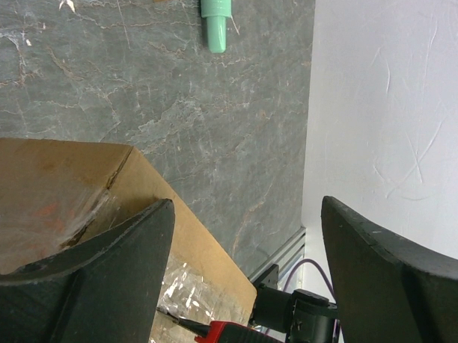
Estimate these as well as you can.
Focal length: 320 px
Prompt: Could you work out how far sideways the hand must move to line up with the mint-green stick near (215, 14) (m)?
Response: 0.030 left

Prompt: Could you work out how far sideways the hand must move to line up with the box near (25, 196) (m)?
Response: 0.086 left

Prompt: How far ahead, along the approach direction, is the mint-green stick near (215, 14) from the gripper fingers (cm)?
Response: 25.1

